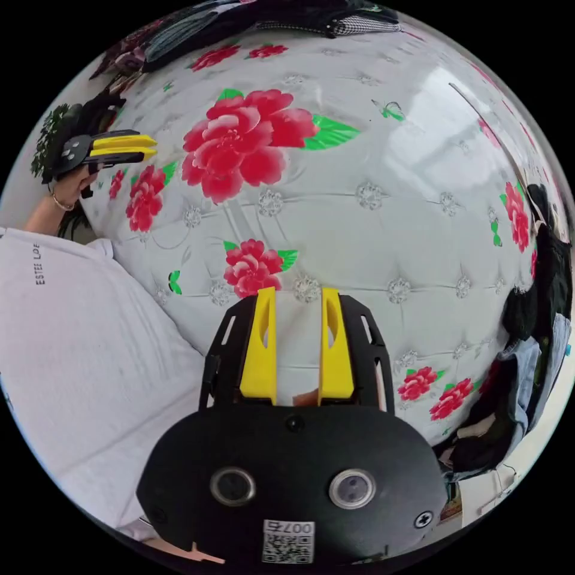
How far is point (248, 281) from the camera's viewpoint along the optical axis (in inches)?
5.24

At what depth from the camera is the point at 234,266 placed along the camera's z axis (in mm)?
132

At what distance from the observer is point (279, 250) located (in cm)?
12.2

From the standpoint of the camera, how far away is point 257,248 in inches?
4.91

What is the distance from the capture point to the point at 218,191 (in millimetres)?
119

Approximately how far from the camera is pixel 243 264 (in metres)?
0.130
